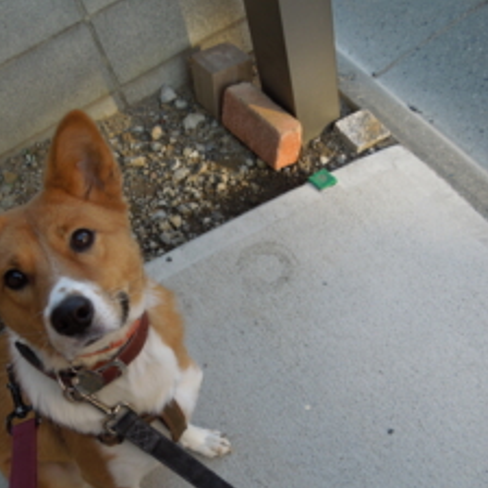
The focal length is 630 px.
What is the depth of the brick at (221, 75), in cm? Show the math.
Edges: (240, 49), (197, 101)
True size ≈ 15.9 cm
Apparent size = sqrt((240 - 197)^2 + (101 - 49)^2) = 67 px
Depth = focal length * true size / apparent size = 630 * 15.9 / 67 = 149.5 cm
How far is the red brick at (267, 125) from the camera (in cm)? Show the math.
Edges: (223, 91), (299, 157)
True size ≈ 22.3 cm
Apparent size = sqrt((299 - 223)^2 + (157 - 91)^2) = 101 px
Depth = focal length * true size / apparent size = 630 * 22.3 / 101 = 139.1 cm
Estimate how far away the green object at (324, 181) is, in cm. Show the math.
Edges: (315, 171), (331, 187)
True size ≈ 4.7 cm
Apparent size = sqrt((331 - 315)^2 + (187 - 171)^2) = 23 px
Depth = focal length * true size / apparent size = 630 * 4.7 / 23 = 128.7 cm
